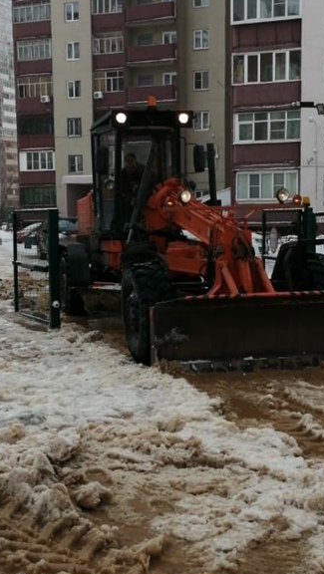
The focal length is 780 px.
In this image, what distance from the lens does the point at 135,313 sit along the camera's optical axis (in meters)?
8.73

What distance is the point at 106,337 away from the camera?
10459 millimetres

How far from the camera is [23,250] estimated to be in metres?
16.7

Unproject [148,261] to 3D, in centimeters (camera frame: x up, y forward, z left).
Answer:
(30, 922, 16)

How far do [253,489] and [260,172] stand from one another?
110 feet

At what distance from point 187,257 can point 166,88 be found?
136 feet

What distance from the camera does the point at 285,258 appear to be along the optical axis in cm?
958

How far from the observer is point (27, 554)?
376 centimetres

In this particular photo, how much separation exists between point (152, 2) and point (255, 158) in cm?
1699

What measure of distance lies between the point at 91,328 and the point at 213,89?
130 feet

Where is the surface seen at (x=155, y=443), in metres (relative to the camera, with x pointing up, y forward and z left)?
(-1.10, 5.41, 0.05)

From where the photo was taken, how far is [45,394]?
22.0ft

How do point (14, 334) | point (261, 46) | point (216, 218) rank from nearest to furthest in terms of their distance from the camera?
1. point (216, 218)
2. point (14, 334)
3. point (261, 46)

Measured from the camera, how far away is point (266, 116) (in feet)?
121

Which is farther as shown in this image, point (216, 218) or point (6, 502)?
point (216, 218)

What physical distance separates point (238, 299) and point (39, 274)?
9.89m

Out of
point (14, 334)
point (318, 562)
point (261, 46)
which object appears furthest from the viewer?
point (261, 46)

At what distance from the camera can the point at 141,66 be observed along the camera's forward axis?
4884cm

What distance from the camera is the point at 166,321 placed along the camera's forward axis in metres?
7.91

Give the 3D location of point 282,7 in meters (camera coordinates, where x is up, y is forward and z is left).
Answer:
(12.80, 36.28, -5.54)

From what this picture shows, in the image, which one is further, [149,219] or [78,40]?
[78,40]

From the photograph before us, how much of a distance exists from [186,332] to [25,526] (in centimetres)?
407

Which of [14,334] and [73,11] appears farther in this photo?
[73,11]
